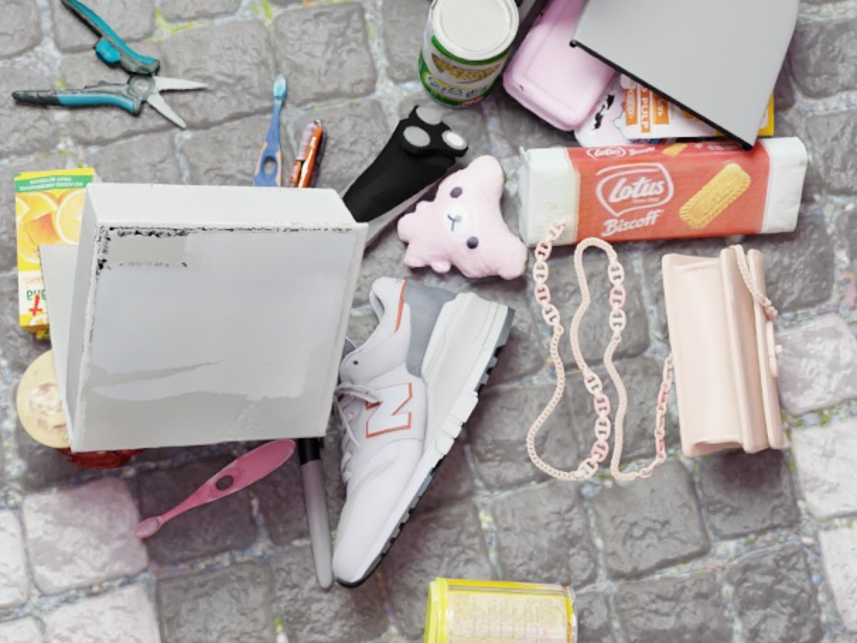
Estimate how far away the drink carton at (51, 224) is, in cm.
97.9
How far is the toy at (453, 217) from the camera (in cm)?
100.9
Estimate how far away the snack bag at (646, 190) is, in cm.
102.1
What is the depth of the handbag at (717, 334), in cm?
100.8
